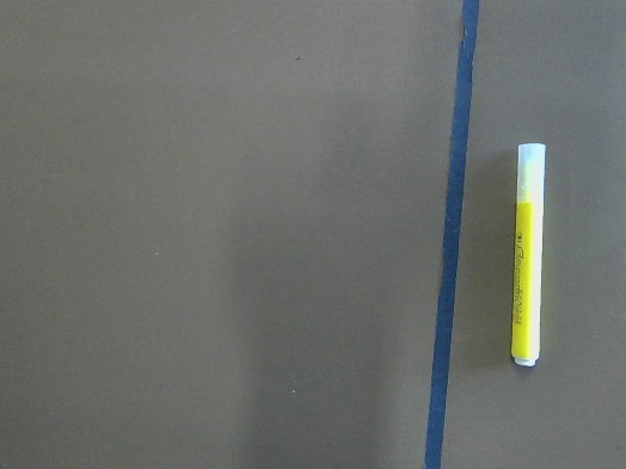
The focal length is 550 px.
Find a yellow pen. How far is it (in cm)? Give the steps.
Location: (532, 154)
Edge pixels: (524, 365), (531, 143)
Size in pixels = √((531 - 524)² + (365 - 143)²) = 222 px
Physical size ≈ 13.2 cm
Depth = focal length · physical size / size in pixels = 550 · 13.2 / 222 = 32.7 cm
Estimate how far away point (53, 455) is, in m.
0.39
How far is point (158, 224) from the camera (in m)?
0.38
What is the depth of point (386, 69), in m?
0.36
